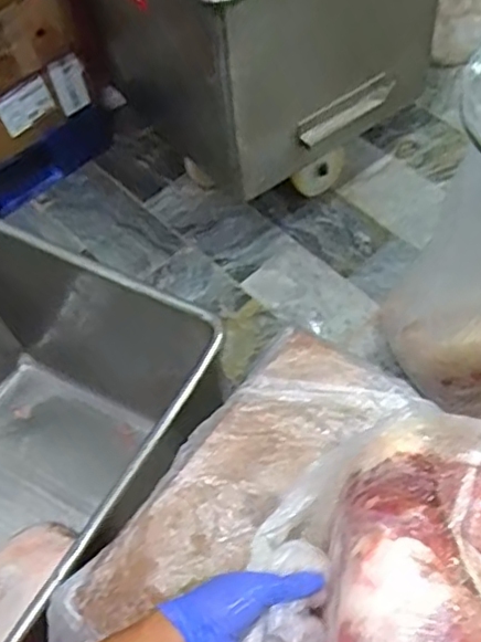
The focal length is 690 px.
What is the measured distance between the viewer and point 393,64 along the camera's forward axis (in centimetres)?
155.9

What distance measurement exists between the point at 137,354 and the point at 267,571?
3.323 ft

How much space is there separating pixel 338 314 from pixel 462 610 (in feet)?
4.119

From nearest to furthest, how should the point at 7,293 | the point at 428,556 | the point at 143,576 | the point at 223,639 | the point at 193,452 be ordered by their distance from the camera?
the point at 428,556 < the point at 223,639 < the point at 143,576 < the point at 193,452 < the point at 7,293

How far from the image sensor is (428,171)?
1864mm

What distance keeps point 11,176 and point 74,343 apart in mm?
629

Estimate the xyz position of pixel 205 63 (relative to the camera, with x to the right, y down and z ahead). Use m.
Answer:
(-0.080, -0.625, 1.901)

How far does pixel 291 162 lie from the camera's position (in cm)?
163.8

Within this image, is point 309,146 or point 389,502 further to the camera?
point 309,146

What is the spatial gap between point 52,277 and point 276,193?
2.146ft

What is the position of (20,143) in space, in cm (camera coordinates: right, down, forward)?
(-53.5, -41.9, 186.8)

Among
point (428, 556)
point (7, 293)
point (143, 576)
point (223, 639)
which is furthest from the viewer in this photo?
point (7, 293)

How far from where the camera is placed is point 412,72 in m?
1.610

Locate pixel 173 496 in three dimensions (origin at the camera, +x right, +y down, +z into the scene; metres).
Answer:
(-0.071, 0.185, 0.716)

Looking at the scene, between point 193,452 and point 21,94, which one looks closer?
point 193,452

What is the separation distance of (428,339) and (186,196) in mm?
843

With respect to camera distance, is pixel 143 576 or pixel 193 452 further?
pixel 193 452

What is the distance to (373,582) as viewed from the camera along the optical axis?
0.454 meters

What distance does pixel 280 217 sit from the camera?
5.979ft

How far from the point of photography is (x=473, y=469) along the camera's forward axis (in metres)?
0.508

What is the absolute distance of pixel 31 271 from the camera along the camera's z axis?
1379 millimetres

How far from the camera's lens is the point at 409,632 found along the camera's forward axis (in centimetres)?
43.1

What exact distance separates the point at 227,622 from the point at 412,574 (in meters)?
0.157
